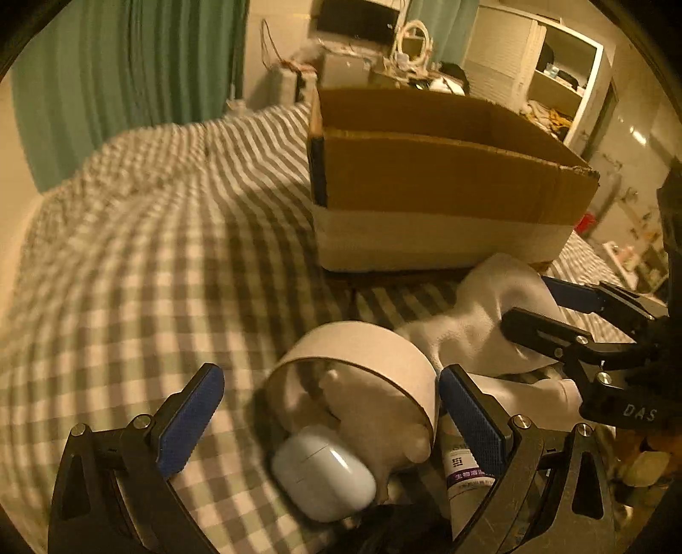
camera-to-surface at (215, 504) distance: 7.5 cm
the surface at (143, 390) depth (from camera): 8.8 cm
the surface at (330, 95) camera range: 22.3 cm
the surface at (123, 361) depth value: 8.9 cm
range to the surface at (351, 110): 23.7 cm
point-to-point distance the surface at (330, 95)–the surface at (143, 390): 29.9 cm
